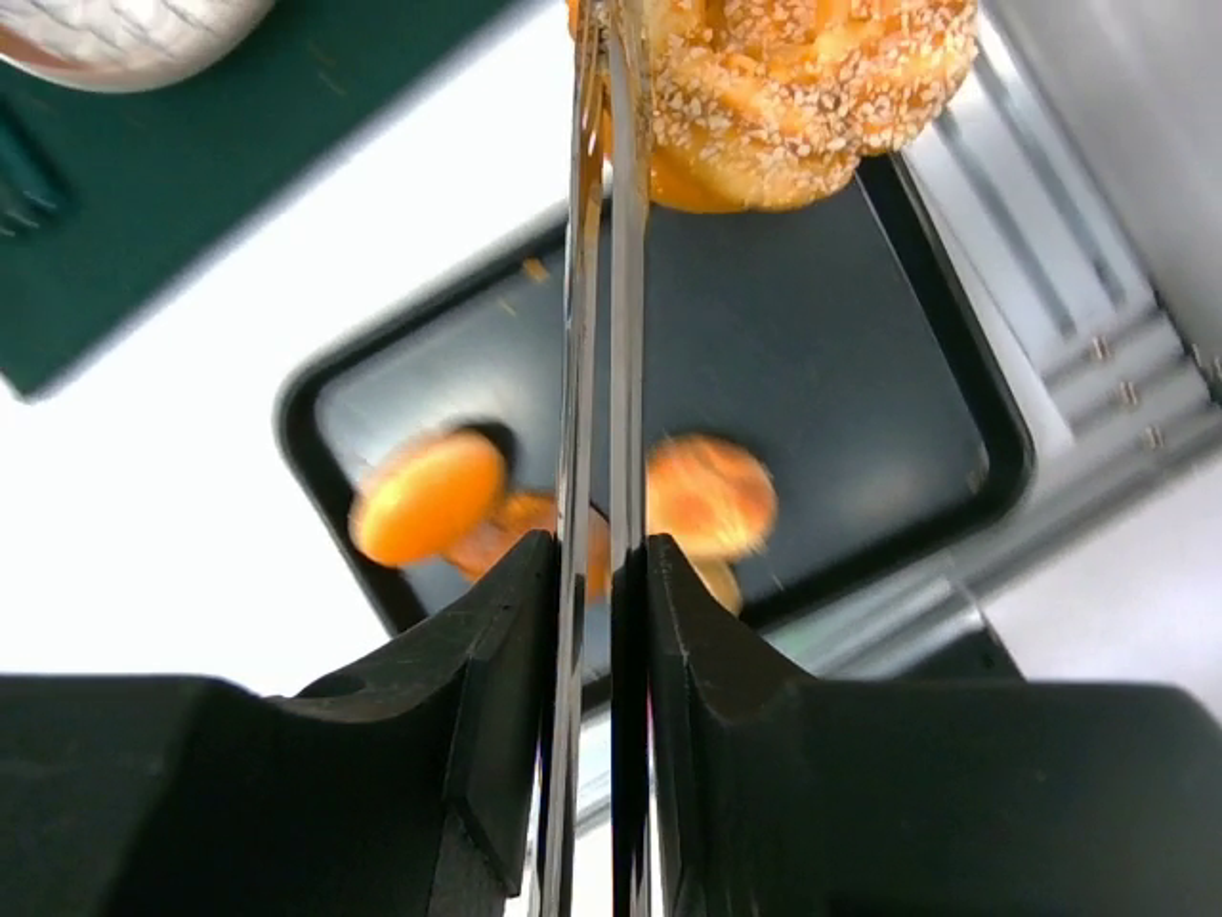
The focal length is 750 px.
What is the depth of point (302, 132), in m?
0.37
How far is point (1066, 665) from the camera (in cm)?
40.7
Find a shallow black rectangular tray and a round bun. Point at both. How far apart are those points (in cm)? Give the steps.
Shallow black rectangular tray: at (812, 335), depth ≈ 38.6 cm
Round bun: at (440, 486), depth ≈ 36.4 cm
Offset across the image ≈ 20.1 cm
Depth offset = 38.6 - 36.4 = 2.2 cm
Distance = sqrt(offset across the image^2 + depth offset^2) = sqrt(20.1^2 + 2.2^2) = 20.2 cm
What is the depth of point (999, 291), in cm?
38.8
